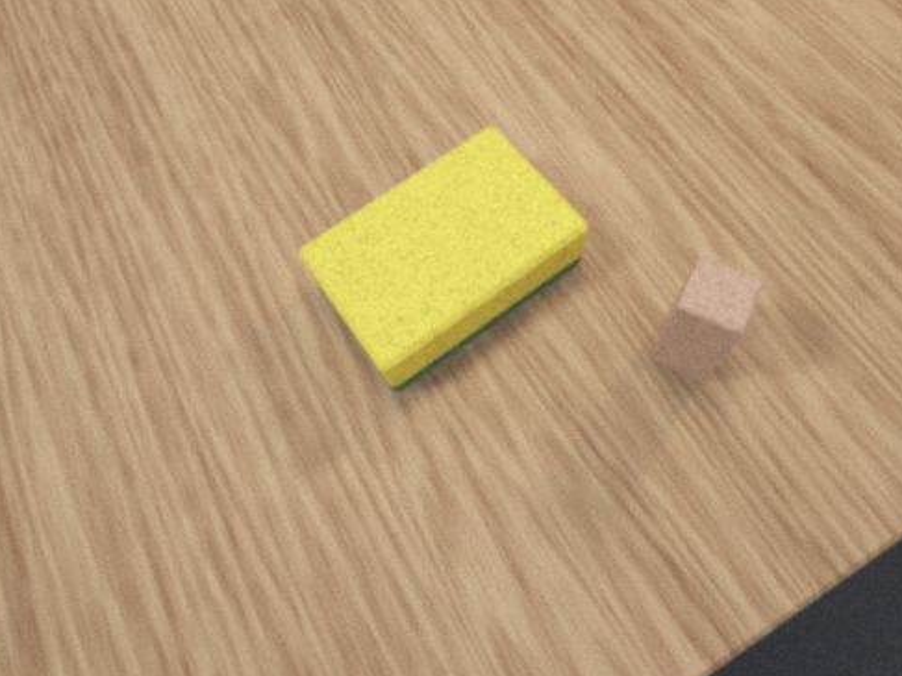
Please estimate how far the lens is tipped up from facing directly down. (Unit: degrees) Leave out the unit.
20
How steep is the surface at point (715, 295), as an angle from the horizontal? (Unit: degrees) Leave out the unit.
0
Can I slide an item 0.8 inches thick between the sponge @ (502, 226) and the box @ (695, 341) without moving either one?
Yes
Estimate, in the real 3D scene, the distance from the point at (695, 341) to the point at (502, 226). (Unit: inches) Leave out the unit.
3.0
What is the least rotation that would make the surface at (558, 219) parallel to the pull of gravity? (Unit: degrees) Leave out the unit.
90
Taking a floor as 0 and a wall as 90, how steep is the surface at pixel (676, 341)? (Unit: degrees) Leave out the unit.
90
